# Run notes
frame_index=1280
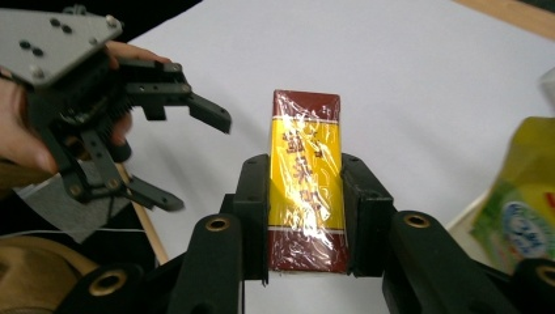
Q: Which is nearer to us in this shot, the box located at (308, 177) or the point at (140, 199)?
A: the box located at (308, 177)
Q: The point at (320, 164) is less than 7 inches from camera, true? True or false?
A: true
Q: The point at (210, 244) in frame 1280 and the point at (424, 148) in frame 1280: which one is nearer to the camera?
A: the point at (210, 244) in frame 1280
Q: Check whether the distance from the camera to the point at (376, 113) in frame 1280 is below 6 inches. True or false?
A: false
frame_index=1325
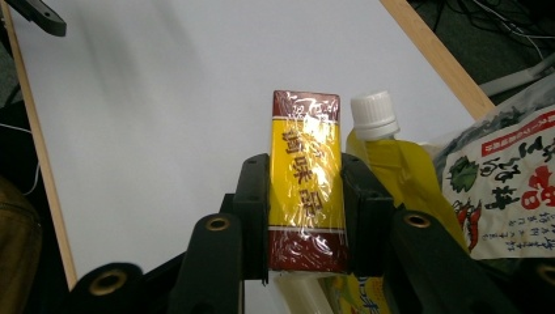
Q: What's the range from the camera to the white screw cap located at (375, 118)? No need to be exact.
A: 5 inches
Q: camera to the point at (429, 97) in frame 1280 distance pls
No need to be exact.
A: 13 inches
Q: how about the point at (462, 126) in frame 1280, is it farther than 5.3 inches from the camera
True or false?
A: true
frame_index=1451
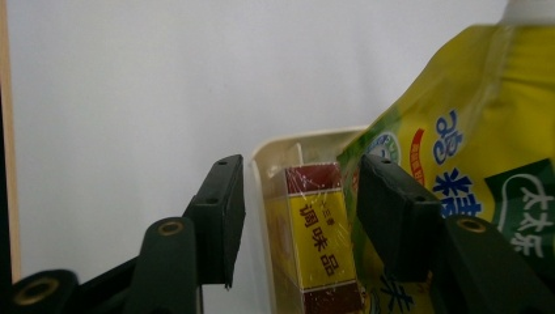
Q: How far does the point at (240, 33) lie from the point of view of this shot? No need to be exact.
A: 10 inches
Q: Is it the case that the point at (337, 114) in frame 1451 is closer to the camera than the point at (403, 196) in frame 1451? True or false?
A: false
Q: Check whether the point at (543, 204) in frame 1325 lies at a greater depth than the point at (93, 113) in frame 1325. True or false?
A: false
